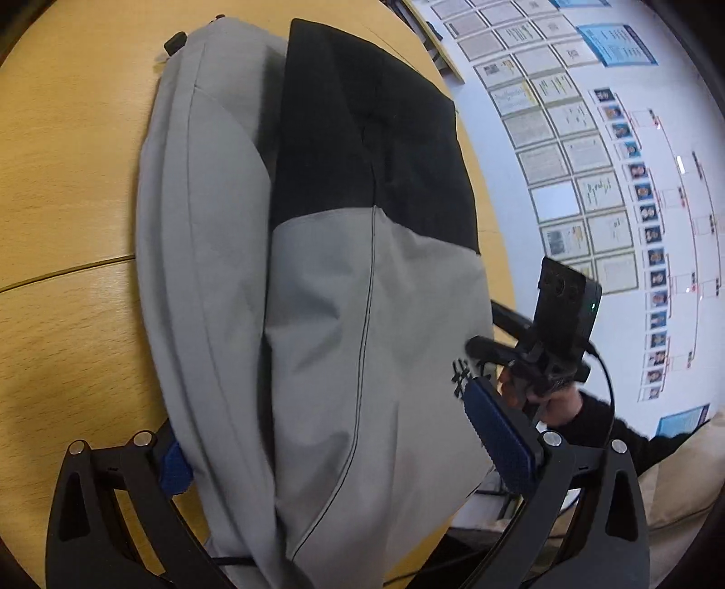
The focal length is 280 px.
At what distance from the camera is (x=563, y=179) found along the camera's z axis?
127.7cm

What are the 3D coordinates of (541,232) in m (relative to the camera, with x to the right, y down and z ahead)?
(1.252, -0.435, 1.487)

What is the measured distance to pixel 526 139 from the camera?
1.330 metres

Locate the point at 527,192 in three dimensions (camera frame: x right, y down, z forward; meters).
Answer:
(1.145, -0.684, 1.452)

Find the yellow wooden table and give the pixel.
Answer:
(68, 204)

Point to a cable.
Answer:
(227,562)

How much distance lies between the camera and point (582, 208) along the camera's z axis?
1.256 m

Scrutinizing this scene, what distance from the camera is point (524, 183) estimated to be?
1.445 m

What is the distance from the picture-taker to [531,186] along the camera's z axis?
1426mm

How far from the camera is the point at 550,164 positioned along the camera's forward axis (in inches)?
51.04

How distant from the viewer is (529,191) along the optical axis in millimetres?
1450

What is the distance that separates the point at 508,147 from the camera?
1.415 m
